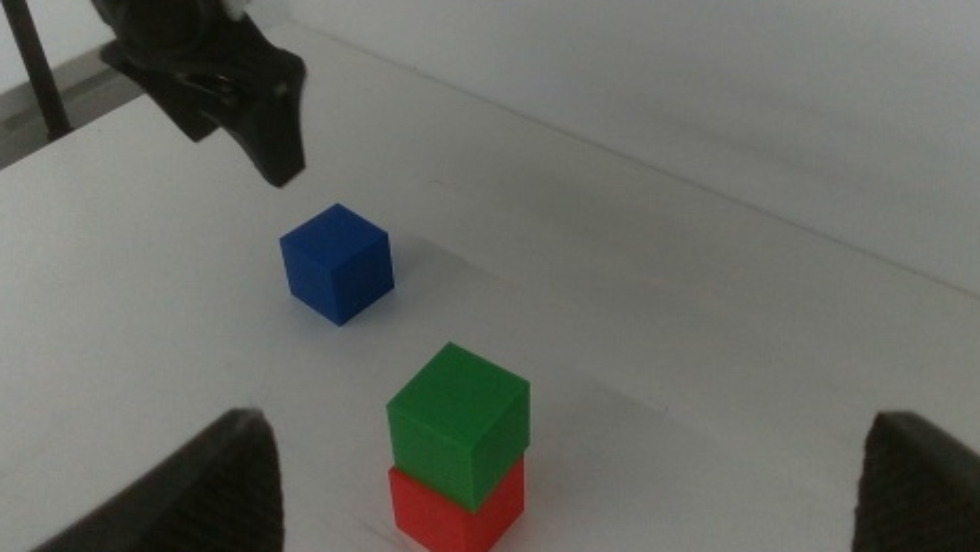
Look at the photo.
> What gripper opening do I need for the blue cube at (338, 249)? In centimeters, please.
Approximately 7.7 cm
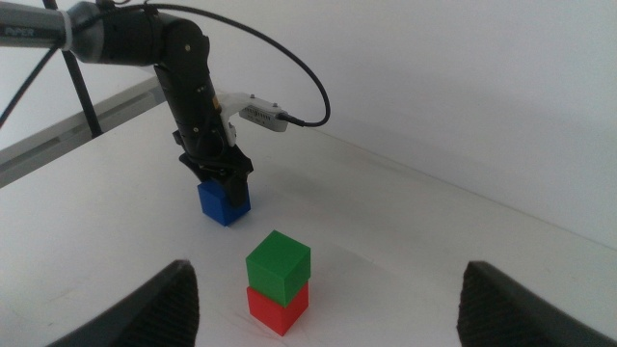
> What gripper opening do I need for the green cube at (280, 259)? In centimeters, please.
Approximately 6.8 cm
